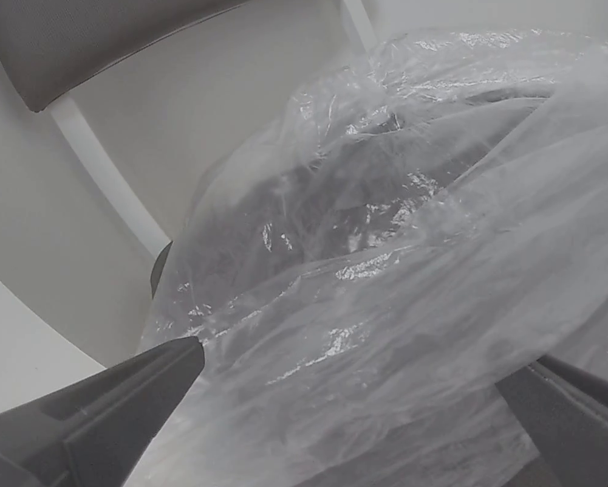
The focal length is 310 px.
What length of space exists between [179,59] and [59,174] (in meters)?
0.200

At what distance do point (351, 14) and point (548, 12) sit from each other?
0.463m

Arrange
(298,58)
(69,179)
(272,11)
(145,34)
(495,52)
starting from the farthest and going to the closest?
1. (298,58)
2. (272,11)
3. (69,179)
4. (145,34)
5. (495,52)

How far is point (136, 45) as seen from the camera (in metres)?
0.228

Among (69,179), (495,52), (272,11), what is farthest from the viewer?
(272,11)

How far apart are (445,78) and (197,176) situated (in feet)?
1.145

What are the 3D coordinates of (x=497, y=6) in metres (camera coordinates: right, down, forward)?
(0.328, -0.399, 0.377)

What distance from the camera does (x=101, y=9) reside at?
0.192m

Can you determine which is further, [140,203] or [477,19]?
[477,19]

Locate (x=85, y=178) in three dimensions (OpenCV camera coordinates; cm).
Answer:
(-21.4, -5.5, 27.1)

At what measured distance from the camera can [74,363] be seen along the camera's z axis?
210mm

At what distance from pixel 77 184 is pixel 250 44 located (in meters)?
0.260

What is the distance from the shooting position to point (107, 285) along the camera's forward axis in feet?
0.873

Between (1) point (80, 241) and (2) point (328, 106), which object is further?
(1) point (80, 241)

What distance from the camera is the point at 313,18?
1.119ft

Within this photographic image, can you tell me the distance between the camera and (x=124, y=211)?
287mm

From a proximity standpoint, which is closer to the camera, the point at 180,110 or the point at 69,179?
the point at 69,179

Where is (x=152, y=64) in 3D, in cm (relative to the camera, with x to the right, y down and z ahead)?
(-19.4, -21.1, 33.1)

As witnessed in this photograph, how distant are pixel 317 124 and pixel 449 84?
0.106 metres

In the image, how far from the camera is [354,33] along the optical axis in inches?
13.03

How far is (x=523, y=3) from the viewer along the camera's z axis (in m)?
0.379

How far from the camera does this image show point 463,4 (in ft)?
1.213

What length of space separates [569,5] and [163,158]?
83.2cm
